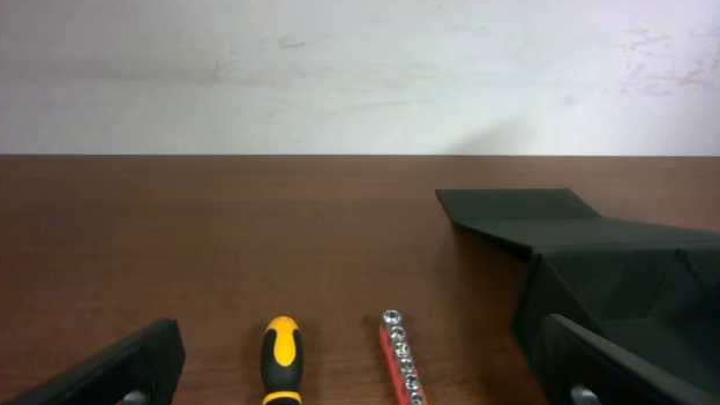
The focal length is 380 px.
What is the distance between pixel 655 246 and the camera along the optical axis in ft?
0.94

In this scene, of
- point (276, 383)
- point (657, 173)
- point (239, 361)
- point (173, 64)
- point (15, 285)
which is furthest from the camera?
point (657, 173)

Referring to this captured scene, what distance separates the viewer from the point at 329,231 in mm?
432

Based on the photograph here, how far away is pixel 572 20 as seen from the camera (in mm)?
549

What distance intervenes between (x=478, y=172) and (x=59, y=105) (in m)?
0.63

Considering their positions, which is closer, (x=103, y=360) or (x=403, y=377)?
(x=103, y=360)

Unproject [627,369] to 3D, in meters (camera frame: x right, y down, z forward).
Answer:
(0.047, 0.029, 0.065)

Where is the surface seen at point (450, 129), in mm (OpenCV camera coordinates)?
(150, -120, 619)

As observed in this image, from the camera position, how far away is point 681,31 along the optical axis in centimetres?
57.1

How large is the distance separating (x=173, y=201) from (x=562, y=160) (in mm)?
617

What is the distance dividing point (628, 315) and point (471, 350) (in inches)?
5.76

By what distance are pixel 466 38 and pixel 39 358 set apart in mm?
597

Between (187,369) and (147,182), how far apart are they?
0.33 m

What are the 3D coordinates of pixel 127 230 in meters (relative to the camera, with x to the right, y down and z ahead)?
(-0.259, 0.031, 0.416)

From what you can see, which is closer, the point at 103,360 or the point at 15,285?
the point at 103,360

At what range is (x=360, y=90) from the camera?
57.3 centimetres

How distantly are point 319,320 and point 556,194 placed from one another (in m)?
0.40

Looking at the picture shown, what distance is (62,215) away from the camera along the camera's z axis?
435mm

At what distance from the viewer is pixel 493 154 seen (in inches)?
25.54

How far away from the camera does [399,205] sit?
488 millimetres

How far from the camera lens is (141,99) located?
546 millimetres

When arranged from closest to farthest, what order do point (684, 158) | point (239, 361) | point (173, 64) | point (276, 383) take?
point (276, 383) < point (239, 361) < point (173, 64) < point (684, 158)

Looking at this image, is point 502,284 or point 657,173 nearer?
point 502,284
